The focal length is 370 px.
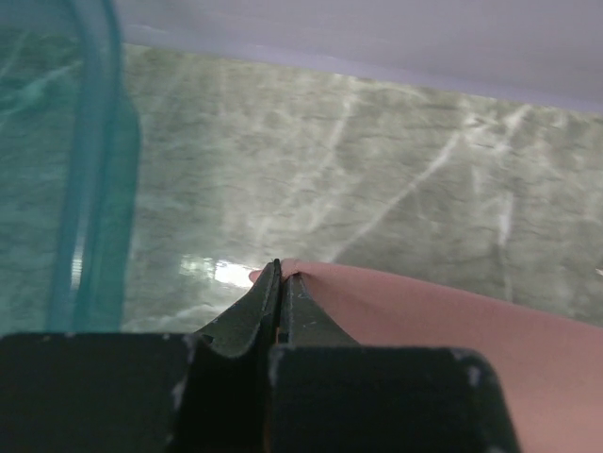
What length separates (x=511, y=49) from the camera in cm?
19.2

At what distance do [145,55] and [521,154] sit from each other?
246mm

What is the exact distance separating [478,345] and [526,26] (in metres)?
0.162

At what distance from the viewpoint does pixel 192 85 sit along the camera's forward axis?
0.777 feet

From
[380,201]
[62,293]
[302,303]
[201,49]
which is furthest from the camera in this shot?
[201,49]

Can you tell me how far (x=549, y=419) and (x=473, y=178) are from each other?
0.444 feet

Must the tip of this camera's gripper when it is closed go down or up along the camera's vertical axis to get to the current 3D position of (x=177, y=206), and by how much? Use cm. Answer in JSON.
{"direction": "up", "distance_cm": 3.2}

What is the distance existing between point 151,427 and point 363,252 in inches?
7.57

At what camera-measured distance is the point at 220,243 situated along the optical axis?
0.726 ft

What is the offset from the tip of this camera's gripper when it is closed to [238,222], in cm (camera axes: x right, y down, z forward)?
(-3.1, -2.2, 7.3)

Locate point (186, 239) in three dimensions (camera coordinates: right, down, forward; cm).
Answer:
(-6.9, 0.6, 22.3)

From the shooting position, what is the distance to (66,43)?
24.5cm

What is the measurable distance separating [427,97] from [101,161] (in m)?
0.186

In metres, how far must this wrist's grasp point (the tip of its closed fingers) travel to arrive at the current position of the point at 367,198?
0.092

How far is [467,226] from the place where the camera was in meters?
0.214

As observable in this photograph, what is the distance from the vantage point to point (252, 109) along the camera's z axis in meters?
0.232

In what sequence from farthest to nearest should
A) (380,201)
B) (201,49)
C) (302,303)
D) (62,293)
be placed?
(201,49) → (380,201) → (62,293) → (302,303)

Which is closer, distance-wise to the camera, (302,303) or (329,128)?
(302,303)

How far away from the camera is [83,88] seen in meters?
0.147

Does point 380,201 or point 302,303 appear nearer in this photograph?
point 302,303

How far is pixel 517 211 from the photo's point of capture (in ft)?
0.701

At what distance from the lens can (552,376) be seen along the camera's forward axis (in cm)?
19.3

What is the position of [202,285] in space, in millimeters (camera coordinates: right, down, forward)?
(-58, 33, 218)

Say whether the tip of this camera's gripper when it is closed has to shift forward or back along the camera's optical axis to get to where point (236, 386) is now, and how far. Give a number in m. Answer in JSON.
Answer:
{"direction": "back", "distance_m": 0.100}

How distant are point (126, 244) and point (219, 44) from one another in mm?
140

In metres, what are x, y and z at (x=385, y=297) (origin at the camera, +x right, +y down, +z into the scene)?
(0.045, 0.036, 0.195)

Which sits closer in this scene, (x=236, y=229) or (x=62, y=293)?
(x=62, y=293)
